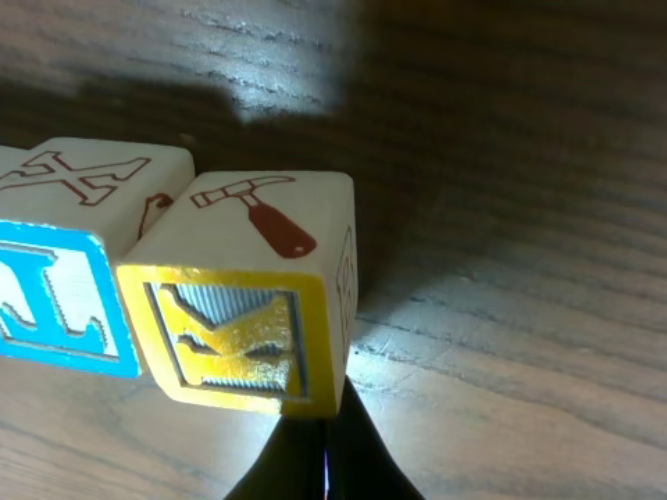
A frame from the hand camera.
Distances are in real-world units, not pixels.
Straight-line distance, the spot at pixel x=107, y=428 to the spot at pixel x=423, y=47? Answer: 14.3 centimeters
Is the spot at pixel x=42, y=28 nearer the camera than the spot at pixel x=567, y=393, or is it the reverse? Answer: the spot at pixel x=42, y=28
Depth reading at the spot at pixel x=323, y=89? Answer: 7.2 centimeters
